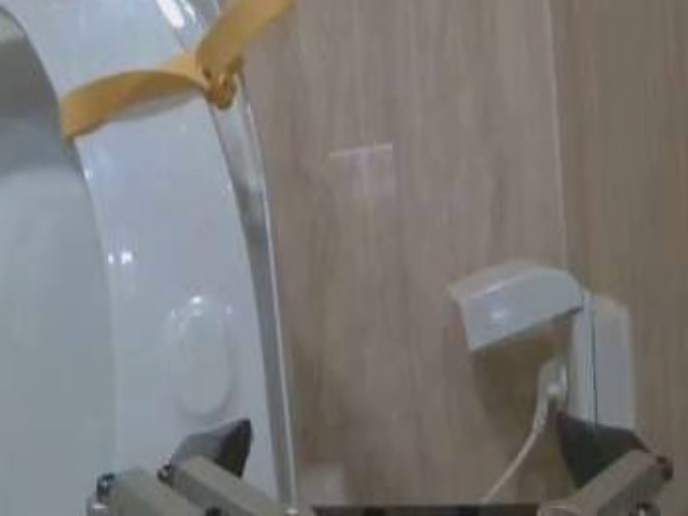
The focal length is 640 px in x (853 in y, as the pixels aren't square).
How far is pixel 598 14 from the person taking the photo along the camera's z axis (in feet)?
1.875

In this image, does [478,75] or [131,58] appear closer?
[131,58]

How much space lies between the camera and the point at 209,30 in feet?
1.130

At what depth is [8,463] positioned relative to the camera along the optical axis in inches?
15.77

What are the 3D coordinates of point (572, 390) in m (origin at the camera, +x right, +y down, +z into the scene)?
(0.207, 0.090, 0.565)

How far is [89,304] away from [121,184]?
0.094m

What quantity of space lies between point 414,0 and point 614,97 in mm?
227

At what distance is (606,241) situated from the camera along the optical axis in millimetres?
591

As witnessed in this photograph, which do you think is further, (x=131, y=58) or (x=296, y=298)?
(x=296, y=298)

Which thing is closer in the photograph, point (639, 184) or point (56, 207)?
point (56, 207)

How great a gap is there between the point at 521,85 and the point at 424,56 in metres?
0.107

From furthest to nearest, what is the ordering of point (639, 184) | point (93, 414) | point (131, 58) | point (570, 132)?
1. point (570, 132)
2. point (639, 184)
3. point (93, 414)
4. point (131, 58)

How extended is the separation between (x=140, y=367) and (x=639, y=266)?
415 millimetres

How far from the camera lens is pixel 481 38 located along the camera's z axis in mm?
675

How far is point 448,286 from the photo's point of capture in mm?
671

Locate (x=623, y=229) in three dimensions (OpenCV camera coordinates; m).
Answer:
(0.251, -0.019, 0.556)

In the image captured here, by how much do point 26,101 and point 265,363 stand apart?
0.212m

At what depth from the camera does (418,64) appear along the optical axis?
674 millimetres

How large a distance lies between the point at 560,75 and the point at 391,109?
0.601ft

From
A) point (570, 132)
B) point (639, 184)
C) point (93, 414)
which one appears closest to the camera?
point (93, 414)

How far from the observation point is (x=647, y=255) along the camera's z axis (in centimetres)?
51.6

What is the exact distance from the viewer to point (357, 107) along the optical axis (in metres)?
0.673

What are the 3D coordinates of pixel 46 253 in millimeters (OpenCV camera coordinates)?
(-185, -2, 409)
